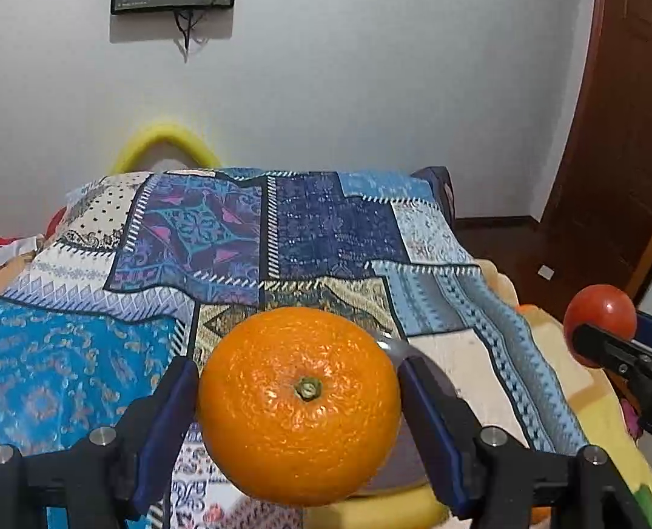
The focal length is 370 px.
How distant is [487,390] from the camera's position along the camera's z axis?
362 millimetres

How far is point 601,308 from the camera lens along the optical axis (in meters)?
0.165

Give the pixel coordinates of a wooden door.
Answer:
(646, 76)

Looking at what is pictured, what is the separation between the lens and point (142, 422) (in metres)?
0.073

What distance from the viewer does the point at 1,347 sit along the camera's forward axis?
25.5 cm

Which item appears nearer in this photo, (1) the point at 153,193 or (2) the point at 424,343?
(2) the point at 424,343

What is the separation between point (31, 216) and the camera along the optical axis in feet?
3.601

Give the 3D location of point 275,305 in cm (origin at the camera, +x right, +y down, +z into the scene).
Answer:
(-6.0, 4.9, 44.1)

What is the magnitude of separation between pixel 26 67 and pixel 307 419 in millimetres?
1412

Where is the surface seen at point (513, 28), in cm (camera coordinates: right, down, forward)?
(92.9, -113.4, 137.0)

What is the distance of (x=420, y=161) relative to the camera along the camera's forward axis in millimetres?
1631

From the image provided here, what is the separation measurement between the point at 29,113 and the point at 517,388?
1499 millimetres

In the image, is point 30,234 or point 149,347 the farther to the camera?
point 30,234

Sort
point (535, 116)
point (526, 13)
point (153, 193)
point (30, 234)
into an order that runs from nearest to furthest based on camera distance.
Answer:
point (153, 193)
point (30, 234)
point (526, 13)
point (535, 116)

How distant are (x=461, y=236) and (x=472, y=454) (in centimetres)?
202.8

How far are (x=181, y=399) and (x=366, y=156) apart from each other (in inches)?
60.03

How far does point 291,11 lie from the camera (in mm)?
1075

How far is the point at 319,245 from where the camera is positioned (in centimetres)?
53.7
